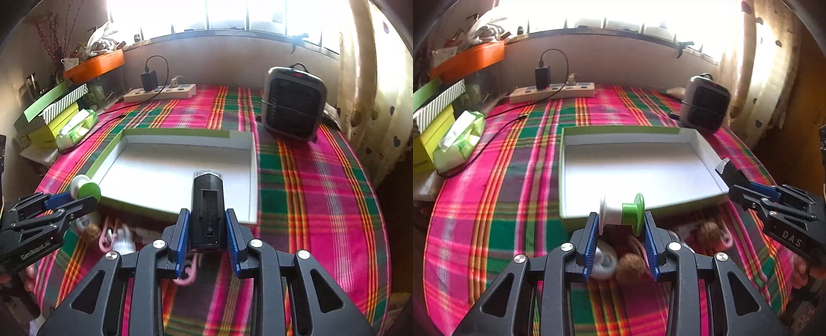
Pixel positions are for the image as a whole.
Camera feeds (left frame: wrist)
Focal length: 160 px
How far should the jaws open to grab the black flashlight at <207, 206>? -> Close to 2.4 cm.
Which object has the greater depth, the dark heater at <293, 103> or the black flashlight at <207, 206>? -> The dark heater, it's more distant.
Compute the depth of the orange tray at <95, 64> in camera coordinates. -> Close to 35.5 cm.
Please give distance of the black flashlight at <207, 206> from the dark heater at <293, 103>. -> I'd say 23.3 cm.
